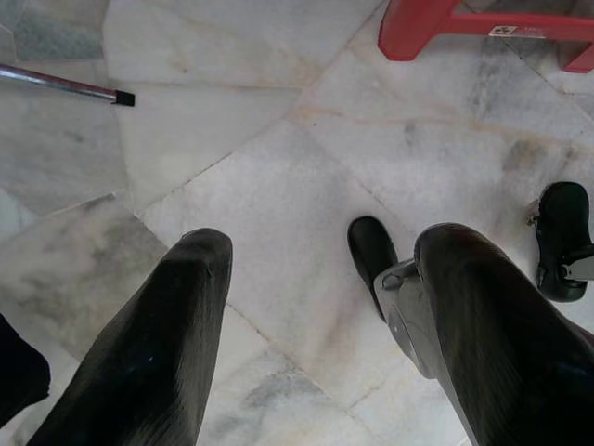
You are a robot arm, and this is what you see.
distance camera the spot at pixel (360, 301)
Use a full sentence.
The distance between the lens and the spot at pixel (360, 301) is 66.3 centimetres.

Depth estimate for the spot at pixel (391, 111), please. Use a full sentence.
The distance between the lens and the spot at pixel (391, 111) is 62.8 centimetres.

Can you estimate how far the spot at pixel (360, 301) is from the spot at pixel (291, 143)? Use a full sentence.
From the spot at pixel (291, 143) to the spot at pixel (360, 301) it is 29.8 centimetres.

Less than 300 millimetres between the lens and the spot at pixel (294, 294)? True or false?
false

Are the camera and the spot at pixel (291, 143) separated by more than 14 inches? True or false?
true

